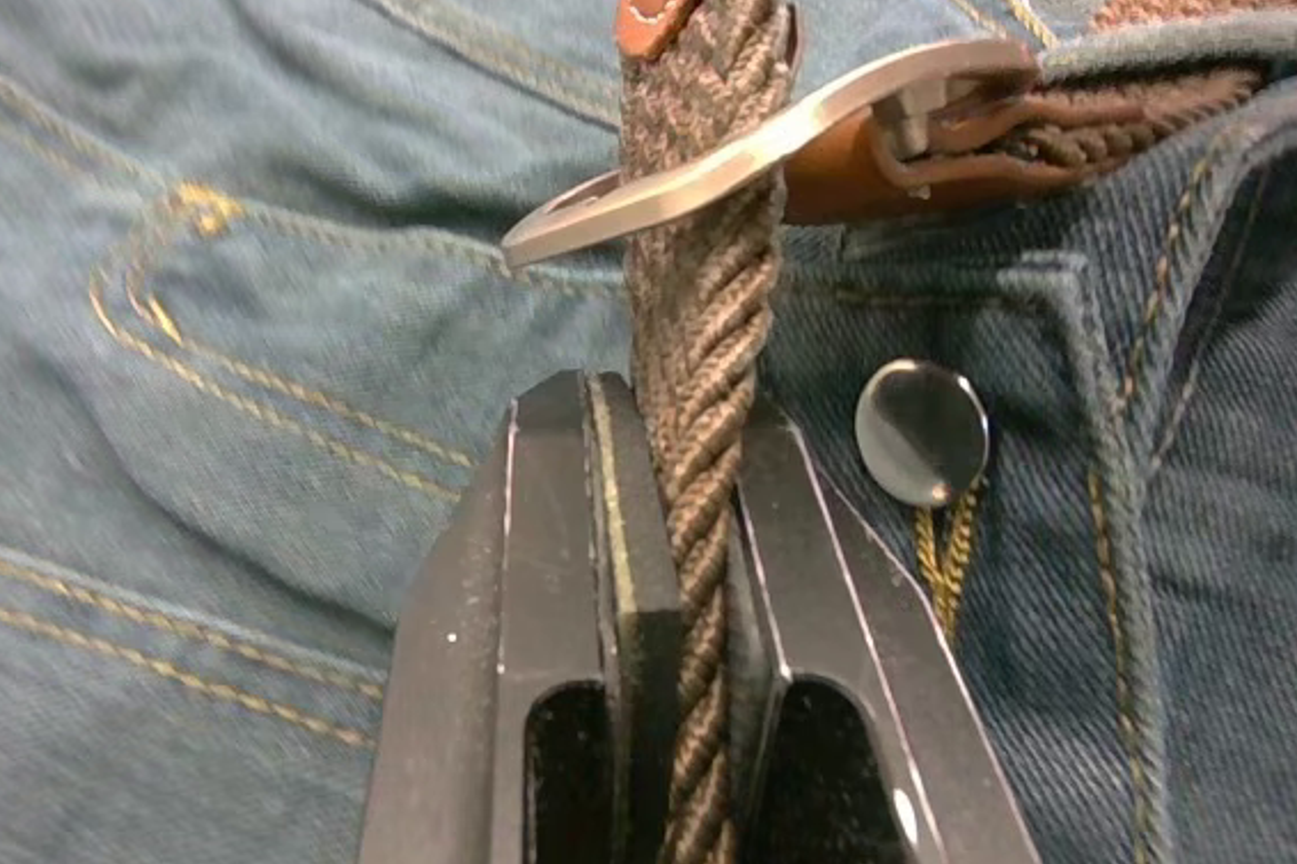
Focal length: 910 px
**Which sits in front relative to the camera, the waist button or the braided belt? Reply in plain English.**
The braided belt, by the look of it.

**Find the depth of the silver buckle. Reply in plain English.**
2.6 inches from the camera.

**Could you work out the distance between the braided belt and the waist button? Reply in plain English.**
That's roughly 1.5 inches.

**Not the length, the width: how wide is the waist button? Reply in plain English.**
roughly 0.6 inches

